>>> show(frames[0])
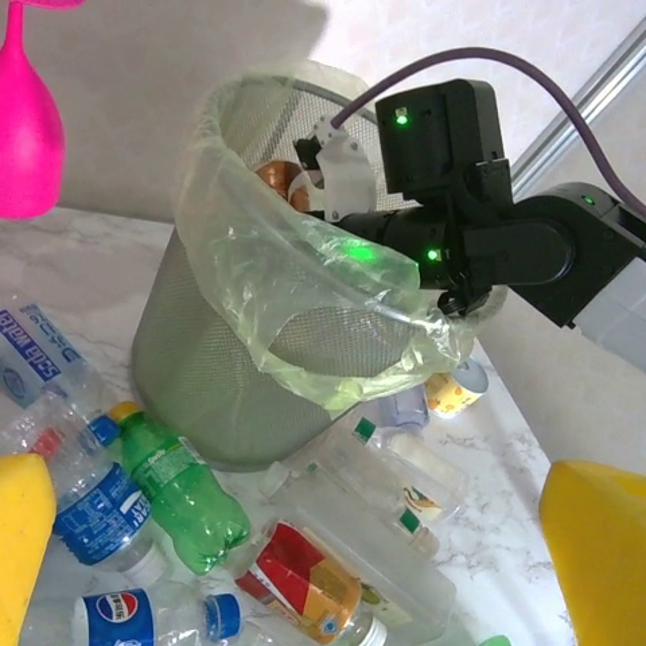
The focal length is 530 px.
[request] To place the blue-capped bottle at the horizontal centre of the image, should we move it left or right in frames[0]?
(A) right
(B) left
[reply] (A) right
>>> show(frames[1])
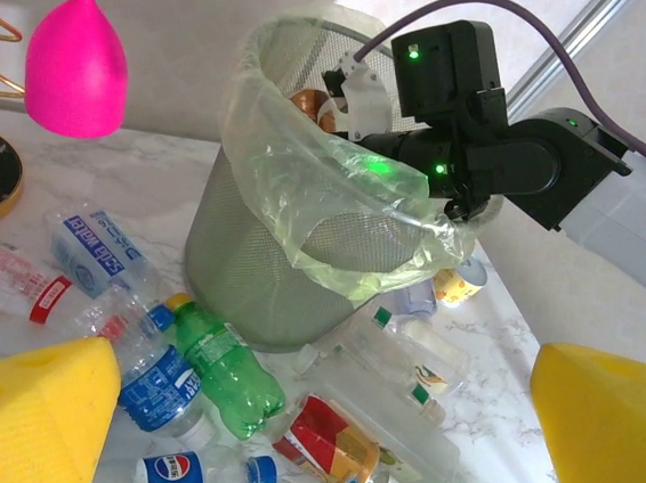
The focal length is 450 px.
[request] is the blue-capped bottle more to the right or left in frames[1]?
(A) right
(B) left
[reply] (B) left
